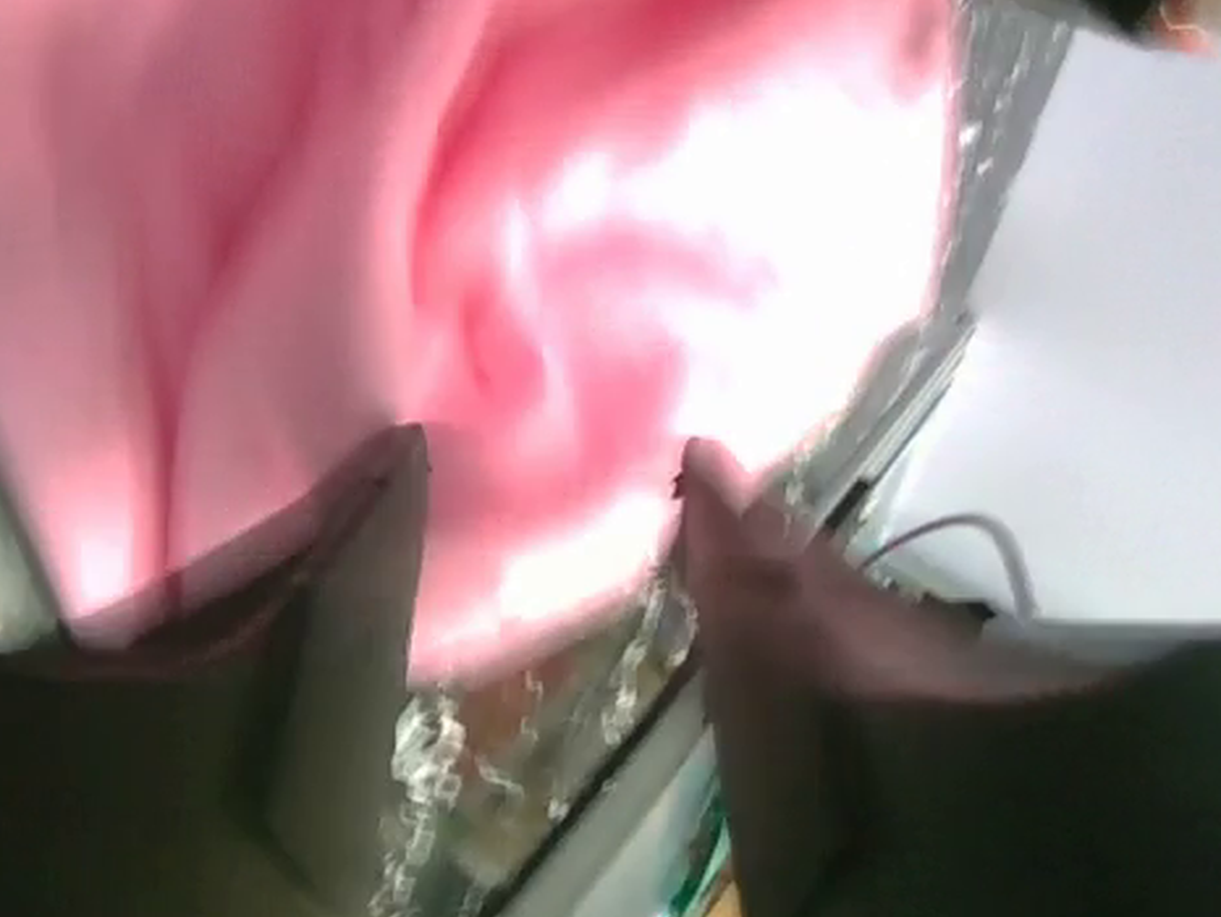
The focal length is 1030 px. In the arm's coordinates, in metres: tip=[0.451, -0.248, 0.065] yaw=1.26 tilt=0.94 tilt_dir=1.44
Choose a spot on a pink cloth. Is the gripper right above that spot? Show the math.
Pink cloth: at (339, 56)
Going straight down, the gripper lands at: (492, 410)
Offset right in the picture: about -0.002 m
Offset up in the picture: about 0.052 m
Picture right, in the arm's axes = (cos(yaw), sin(yaw)) = (cos(1.26), sin(1.26)) = (0.306, 0.952)
Picture up, in the arm's axes = (-sin(yaw), cos(yaw)) = (-0.952, 0.306)
Move = offset right * picture right + offset up * picture up = -0.002 * (0.306, 0.952) + 0.052 * (-0.952, 0.306) = (-0.050, 0.014) m
Target = tip + move = (0.451, -0.248) + (-0.050, 0.014) = (0.401, -0.234) m
Length of the move = sqrt((-0.050)^2 + 0.014^2) = 0.052 m
Lined up (within 0.02 m)? 0.052 >= 0.02, so no
